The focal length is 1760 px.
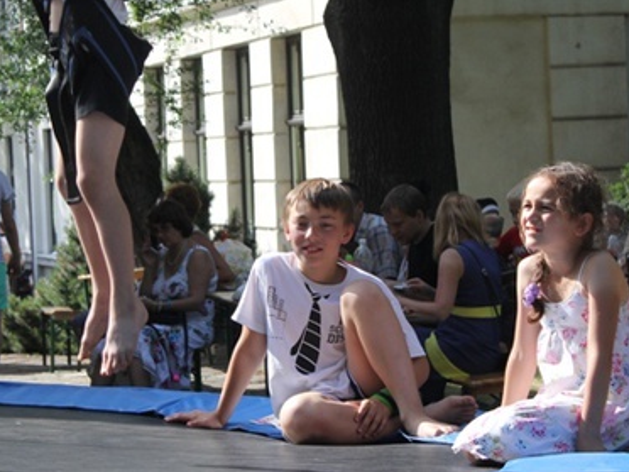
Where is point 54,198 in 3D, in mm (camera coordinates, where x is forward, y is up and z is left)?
(33367, 706, 4940)

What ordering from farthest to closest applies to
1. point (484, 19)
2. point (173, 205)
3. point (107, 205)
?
1. point (484, 19)
2. point (173, 205)
3. point (107, 205)

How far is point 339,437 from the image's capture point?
560cm

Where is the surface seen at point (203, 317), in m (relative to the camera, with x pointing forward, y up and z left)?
(11.24, -0.52, 0.71)

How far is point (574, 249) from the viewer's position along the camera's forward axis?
5.03 m

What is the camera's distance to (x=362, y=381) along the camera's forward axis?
18.4ft

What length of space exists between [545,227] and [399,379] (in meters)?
0.79

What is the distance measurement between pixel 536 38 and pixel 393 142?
10.2 metres

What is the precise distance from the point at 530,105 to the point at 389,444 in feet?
54.8

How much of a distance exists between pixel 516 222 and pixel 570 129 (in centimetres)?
913

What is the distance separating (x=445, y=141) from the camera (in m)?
12.2

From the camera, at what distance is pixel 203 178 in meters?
26.4

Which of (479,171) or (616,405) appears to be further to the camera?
(479,171)

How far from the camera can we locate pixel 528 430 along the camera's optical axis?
485cm

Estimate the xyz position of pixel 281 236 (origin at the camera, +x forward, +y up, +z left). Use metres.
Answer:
(22.54, 0.00, 0.42)

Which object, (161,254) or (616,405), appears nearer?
(616,405)

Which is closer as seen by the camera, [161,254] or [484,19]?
[161,254]

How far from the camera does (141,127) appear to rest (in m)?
14.8

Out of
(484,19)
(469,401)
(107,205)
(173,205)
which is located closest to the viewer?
(107,205)

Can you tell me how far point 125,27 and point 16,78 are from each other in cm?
1483

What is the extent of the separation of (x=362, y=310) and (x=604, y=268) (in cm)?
86

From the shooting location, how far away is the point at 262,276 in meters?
5.65

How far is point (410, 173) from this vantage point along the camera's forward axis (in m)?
12.0
